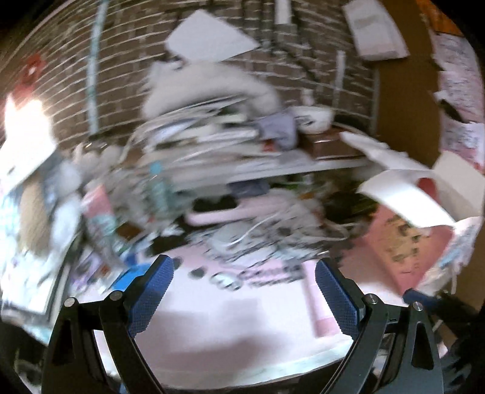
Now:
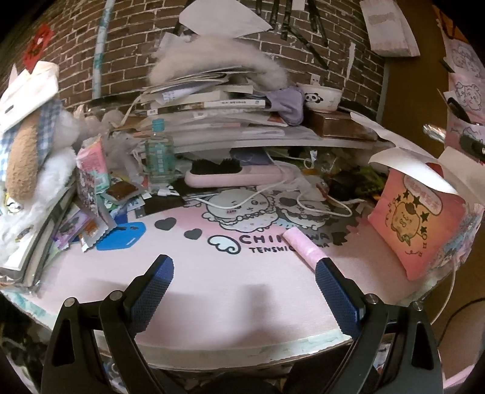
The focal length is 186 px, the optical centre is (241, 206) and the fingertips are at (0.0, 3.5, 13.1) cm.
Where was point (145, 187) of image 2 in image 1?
[151, 227]
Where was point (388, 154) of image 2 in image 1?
[377, 181]
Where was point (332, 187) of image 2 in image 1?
[328, 209]
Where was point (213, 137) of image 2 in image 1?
[210, 173]
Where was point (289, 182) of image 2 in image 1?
[285, 210]
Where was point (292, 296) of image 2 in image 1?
[288, 323]
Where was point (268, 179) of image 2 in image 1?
[265, 210]
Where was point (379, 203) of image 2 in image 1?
[373, 225]
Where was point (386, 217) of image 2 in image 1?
[380, 238]
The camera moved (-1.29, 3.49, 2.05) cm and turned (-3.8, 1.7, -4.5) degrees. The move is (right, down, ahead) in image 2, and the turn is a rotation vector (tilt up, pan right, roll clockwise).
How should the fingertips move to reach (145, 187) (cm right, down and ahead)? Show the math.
Same point in image 1: (151, 227)
Lens distortion: too large to triangulate
Depth by eye ≈ 28.1 cm
Right of the camera ≈ -16.1 cm
Down from the camera ≈ -3.2 cm
Offset = (right, down, depth) - fingertips = (-16.1, -3.2, 28.1) - (0.0, 3.5, 13.1) = (-16.1, -6.7, 15.0) cm
Between the fingers? no
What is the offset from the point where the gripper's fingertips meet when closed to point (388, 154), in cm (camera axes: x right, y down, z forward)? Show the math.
Same point in image 1: (377, 181)
Lens distortion: too large to triangulate
Depth by eye ≈ 18.0 cm
Right of the camera ≈ 19.1 cm
Down from the camera ≈ -6.8 cm
Offset = (right, down, depth) - fingertips = (19.1, -6.8, 18.0) - (0.0, 3.5, 13.1) = (19.1, -10.3, 4.9) cm
Between the fingers? no
